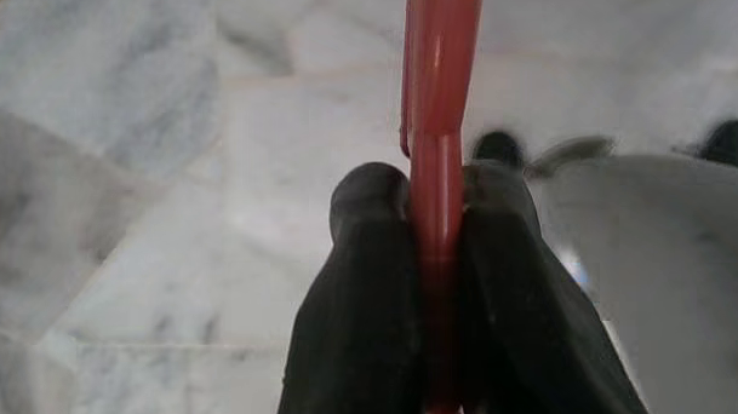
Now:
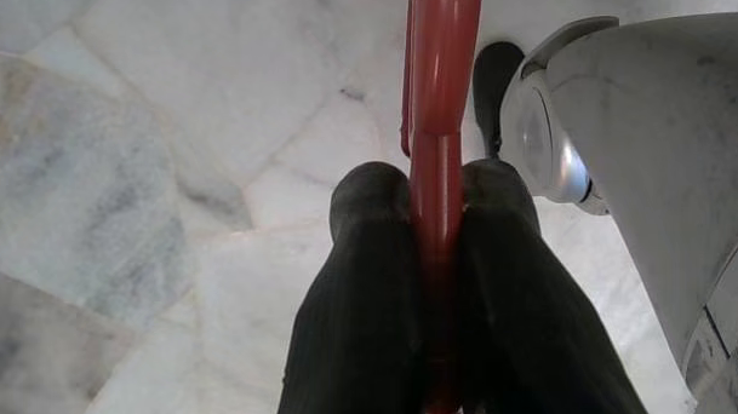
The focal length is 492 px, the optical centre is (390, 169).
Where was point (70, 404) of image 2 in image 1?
[77, 267]
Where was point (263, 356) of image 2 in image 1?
[289, 218]
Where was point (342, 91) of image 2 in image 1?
out of view
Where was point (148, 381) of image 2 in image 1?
[163, 244]
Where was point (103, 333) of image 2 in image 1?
[120, 188]
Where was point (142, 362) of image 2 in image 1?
[158, 222]
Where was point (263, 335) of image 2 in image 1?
[291, 195]
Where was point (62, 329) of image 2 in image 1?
[76, 183]
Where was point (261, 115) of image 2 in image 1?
out of view
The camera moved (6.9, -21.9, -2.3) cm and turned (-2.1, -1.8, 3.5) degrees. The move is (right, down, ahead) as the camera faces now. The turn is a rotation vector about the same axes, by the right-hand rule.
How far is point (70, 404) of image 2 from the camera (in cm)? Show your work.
Match in image 1: (77, 267)
Lens distortion: small
With the camera's turn undone = (77, 267) rotated by (2.1, 1.8, -3.5) degrees = (106, 265)
Disparity in y = 265 − 404 = -139 px
Pixels from centre = 265 − 169 = 96 px
Depth = (focal length × move down − pixels from centre × move ahead) / disparity = (492 × (-21.9) − 96 × (-2.3)) / (-139) = (-10774.8 − (-220.8)) / (-139) = -10554 / (-139) = 75.9 cm
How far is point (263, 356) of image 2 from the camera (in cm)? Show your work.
Match in image 1: (289, 218)
Lens distortion: small
With the camera's turn undone = (289, 218) rotated by (2.1, 1.8, -3.5) degrees = (308, 205)
Disparity in y = 205 − 356 = -151 px
Pixels from centre = 205 − 169 = 36 px
Depth = (focal length × move down − pixels from centre × move ahead) / disparity = (492 × (-21.9) − 36 × (-2.3)) / (-151) = (-10774.8 − (-82.8)) / (-151) = -10692 / (-151) = 70.8 cm
